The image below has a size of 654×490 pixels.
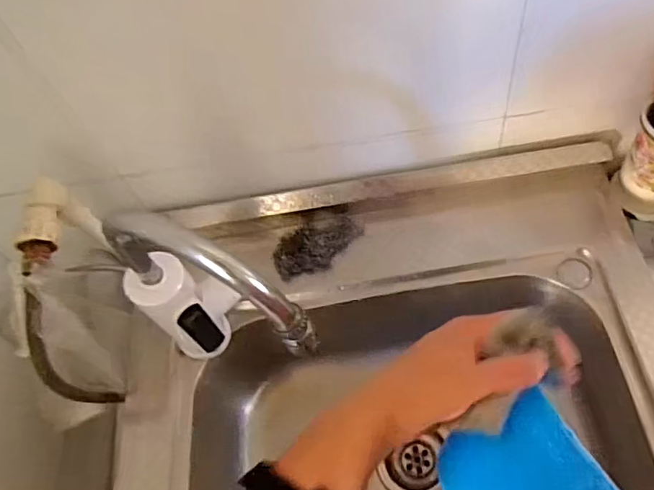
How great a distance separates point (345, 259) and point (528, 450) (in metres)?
0.398

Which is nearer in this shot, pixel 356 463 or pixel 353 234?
pixel 356 463

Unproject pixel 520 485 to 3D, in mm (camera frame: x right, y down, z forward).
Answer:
(109, 135, 296)

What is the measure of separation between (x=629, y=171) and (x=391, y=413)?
471 millimetres

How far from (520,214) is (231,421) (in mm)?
428

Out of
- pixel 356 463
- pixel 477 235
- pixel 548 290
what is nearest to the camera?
pixel 356 463

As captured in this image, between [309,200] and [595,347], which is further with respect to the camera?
[309,200]

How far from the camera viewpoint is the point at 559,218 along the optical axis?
64.1 centimetres

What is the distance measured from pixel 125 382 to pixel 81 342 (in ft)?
0.276

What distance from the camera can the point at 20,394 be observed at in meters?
0.709

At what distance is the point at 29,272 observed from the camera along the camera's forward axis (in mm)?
522

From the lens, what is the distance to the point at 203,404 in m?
0.626

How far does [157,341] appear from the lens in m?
0.633

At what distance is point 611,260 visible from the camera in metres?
0.588

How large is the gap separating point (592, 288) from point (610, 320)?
0.134 feet

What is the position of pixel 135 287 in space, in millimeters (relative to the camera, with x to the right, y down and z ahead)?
(-159, 35, 479)

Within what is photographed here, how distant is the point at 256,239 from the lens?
690 millimetres

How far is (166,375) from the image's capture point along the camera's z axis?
618 mm

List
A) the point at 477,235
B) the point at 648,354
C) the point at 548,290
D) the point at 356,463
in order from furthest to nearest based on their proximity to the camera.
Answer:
1. the point at 477,235
2. the point at 548,290
3. the point at 648,354
4. the point at 356,463

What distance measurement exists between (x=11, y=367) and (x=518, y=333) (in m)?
0.632

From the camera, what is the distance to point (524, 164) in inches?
25.34

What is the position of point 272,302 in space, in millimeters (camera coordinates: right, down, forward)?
(-35, 37, 360)

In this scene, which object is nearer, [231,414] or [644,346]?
[644,346]
